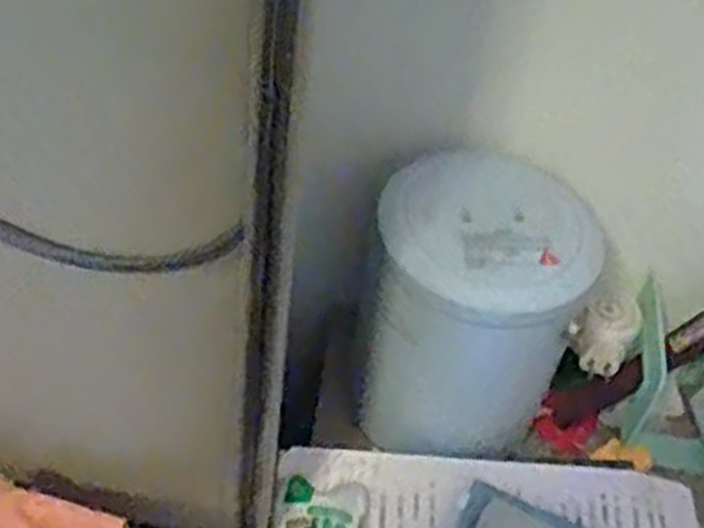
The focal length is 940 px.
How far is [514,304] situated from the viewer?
59.2 cm

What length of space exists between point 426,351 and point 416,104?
16.4 centimetres

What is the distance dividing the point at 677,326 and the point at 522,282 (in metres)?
0.206

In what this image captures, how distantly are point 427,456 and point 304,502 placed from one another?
10.4 cm

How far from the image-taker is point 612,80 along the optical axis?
63.0 centimetres

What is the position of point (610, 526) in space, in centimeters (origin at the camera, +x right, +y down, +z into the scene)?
(18.0, 18.3, 66.8)

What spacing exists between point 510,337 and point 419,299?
0.206 feet

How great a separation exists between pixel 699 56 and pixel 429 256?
0.217m

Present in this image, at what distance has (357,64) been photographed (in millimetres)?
581

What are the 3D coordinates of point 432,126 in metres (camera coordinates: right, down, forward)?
(0.054, -0.092, 0.633)

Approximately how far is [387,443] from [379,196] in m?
0.193

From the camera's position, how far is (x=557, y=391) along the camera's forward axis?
2.510 ft

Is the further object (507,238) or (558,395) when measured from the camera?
(558,395)

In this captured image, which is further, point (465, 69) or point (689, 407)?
point (689, 407)

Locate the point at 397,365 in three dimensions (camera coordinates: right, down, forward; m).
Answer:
(0.032, 0.071, 0.662)

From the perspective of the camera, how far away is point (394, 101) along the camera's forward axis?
1.998ft

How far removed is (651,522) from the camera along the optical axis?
2.208 feet

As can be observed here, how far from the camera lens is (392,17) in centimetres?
56.7

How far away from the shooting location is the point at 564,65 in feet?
2.038

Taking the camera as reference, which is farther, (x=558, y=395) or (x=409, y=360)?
(x=558, y=395)

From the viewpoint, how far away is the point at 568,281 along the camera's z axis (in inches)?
23.72
